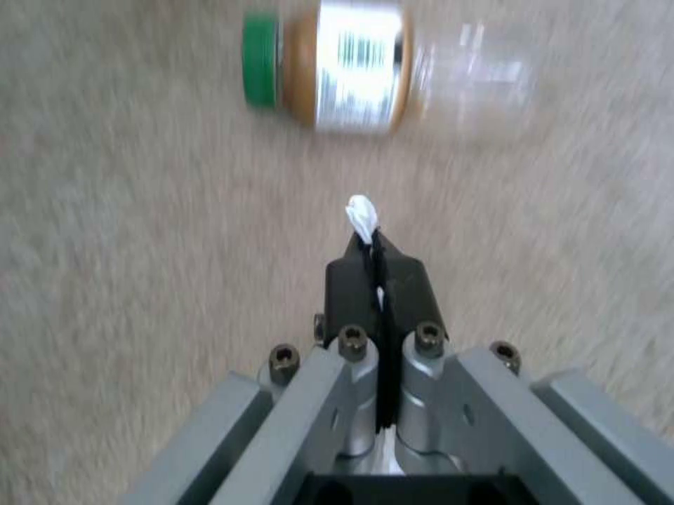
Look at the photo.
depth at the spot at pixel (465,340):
21.4 centimeters
